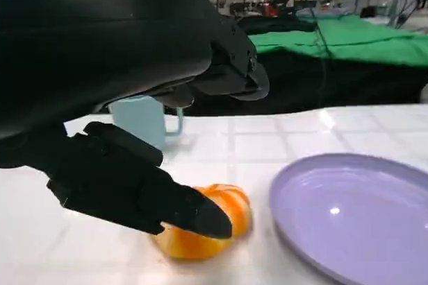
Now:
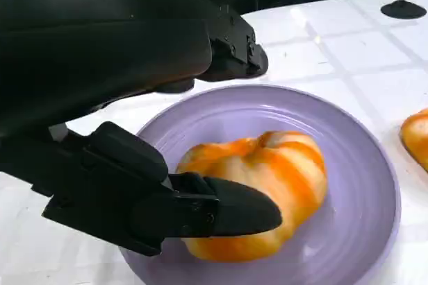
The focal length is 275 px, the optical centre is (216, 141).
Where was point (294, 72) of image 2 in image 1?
[371, 153]
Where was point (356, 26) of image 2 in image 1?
[412, 126]
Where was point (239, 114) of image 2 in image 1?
[340, 175]
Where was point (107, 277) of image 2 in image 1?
[266, 273]
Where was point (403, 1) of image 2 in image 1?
out of view
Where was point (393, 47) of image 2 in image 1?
out of view
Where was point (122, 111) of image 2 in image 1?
[239, 164]
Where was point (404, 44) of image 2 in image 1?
out of view
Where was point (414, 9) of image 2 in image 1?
out of view
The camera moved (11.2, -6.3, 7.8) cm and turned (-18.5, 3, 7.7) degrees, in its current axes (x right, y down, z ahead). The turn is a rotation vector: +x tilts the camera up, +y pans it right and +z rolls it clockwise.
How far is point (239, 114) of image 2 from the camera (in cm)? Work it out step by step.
In image 1: (340, 175)
Lens distortion: small
Without the rotation = (340, 175) rotated by (18.5, -3, -7.7) degrees = (323, 70)
Shift in x = 323 - 239 = 84 px
Pixels from centre = 323 - 216 = 107 px
Depth = (focal length * move right - pixels from centre * move ahead) / shift = (275 * 11.2 - 107 * 7.8) / 84 = (3080 - 834.6) / 84 = 2245.4 / 84 = 26.7 cm
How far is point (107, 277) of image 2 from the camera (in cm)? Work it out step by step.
In image 1: (266, 273)
Lens distortion: small
Without the rotation = (266, 273) rotated by (18.5, -3, -7.7) degrees = (257, 169)
Shift in x = 257 - 107 = 150 px
Pixels from centre = 257 - 216 = 41 px
Depth = (focal length * move right - pixels from centre * move ahead) / shift = (275 * 11.2 - 41 * 7.8) / 150 = (3080 - 319.8) / 150 = 2760.2 / 150 = 18.4 cm
